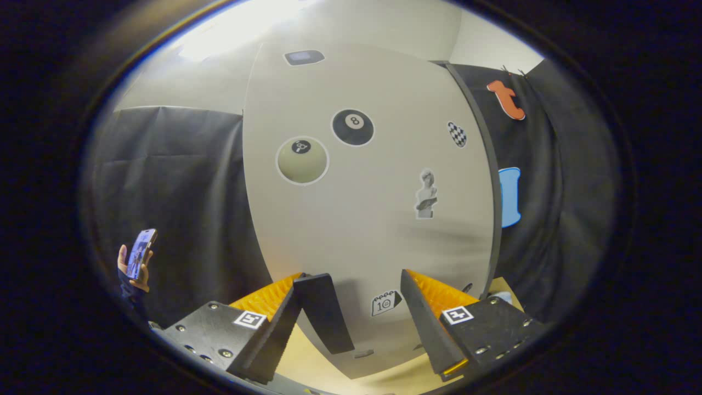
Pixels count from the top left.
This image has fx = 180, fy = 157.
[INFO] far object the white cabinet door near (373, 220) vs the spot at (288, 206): The white cabinet door near (373, 220).
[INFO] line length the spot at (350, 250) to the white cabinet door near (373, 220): 37 millimetres.
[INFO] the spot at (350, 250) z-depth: 151 millimetres.
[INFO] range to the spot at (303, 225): 135 millimetres.
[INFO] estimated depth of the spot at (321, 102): 135 millimetres.
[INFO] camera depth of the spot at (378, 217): 160 millimetres.
